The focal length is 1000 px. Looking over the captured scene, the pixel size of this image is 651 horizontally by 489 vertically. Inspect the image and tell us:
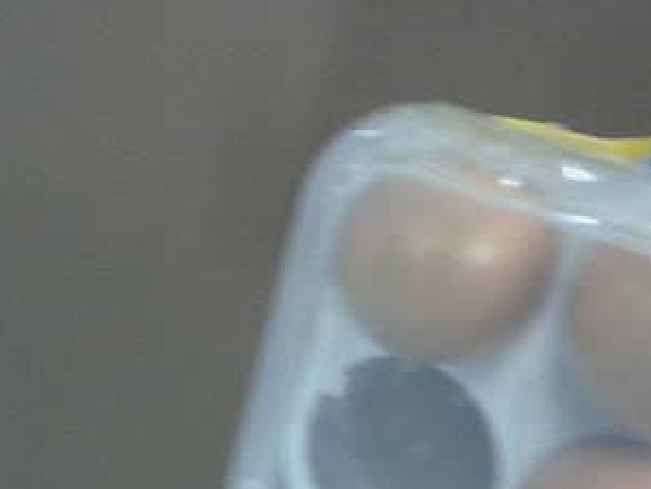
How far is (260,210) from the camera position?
264 mm

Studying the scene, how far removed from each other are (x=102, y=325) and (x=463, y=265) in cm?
13.3

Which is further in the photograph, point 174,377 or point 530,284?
point 174,377

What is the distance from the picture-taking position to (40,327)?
0.29 metres

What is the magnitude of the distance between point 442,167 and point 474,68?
4.7 cm

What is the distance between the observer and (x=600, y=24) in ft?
0.74

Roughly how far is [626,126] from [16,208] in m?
0.17

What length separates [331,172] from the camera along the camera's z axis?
25.3 centimetres

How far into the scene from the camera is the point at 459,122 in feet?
0.78

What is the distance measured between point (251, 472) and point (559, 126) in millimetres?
121

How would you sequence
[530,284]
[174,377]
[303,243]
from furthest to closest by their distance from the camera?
[174,377], [303,243], [530,284]

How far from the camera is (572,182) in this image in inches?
7.95

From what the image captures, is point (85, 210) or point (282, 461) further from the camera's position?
point (85, 210)

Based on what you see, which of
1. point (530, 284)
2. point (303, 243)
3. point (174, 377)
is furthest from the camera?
point (174, 377)

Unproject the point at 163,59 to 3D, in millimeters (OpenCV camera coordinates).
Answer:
(-44, -50, 272)

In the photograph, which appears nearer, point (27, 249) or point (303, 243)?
point (303, 243)

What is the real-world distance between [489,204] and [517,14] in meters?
0.06

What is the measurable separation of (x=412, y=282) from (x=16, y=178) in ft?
0.49

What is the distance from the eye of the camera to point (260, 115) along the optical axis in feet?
0.86

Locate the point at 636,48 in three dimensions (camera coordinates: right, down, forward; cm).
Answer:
(7.1, -4.5, 22.3)

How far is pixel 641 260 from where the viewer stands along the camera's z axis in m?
0.18

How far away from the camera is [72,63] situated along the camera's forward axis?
0.928 feet

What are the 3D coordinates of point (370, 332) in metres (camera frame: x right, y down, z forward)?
(0.009, 0.018, 0.205)
